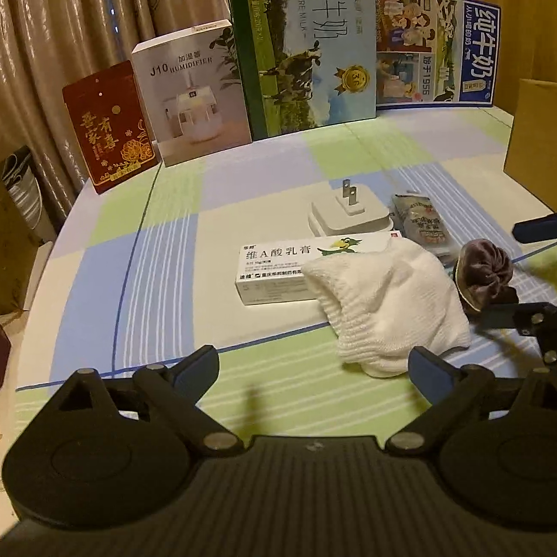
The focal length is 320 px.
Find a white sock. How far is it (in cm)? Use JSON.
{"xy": [386, 304], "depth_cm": 17.3}
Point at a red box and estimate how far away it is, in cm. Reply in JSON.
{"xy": [109, 129], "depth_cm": 33.7}
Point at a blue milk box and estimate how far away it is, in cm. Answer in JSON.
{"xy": [438, 56], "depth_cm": 43.2}
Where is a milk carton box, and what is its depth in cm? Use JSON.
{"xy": [310, 64], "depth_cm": 37.3}
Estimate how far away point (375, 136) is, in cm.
41.9
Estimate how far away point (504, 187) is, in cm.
32.3
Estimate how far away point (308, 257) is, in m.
0.228
